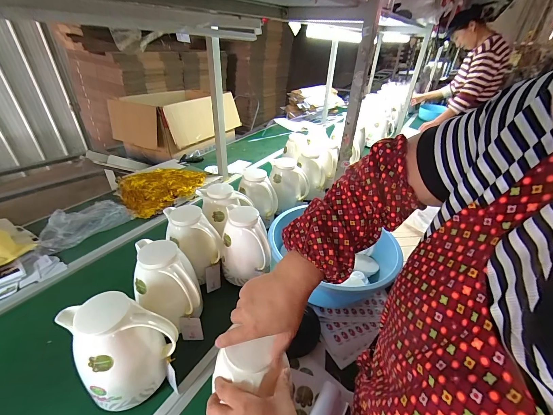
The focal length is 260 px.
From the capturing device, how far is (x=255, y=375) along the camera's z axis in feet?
1.227

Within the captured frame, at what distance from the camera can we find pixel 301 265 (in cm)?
35.8

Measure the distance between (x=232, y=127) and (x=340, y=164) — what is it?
1208 millimetres

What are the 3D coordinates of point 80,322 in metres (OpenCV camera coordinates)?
(-0.315, 0.184, 0.416)

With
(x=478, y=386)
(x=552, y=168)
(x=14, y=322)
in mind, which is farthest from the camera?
(x=14, y=322)

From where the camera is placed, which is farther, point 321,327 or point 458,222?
point 321,327

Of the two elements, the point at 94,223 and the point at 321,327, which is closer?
the point at 321,327

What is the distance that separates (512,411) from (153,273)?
558mm

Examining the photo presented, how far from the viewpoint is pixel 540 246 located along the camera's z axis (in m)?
0.190

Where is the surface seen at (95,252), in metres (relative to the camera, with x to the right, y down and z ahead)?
(-0.601, 0.150, 0.861)

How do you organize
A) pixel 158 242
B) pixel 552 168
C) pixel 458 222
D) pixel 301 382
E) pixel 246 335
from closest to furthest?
pixel 552 168 → pixel 458 222 → pixel 246 335 → pixel 301 382 → pixel 158 242

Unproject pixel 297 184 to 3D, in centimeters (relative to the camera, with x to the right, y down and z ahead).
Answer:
(8.5, -9.3, 105.3)

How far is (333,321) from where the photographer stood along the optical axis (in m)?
0.660

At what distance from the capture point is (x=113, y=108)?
4.519 ft

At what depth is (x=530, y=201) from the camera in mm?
210

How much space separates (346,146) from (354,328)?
0.546 meters

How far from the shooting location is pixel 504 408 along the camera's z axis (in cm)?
16.4

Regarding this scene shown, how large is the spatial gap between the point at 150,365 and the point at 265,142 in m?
1.637

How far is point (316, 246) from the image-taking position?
1.142 ft

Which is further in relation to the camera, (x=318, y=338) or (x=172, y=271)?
(x=318, y=338)

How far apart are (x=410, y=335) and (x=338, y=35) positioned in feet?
4.988

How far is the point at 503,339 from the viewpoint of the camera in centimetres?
18.4

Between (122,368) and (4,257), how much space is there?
556 millimetres
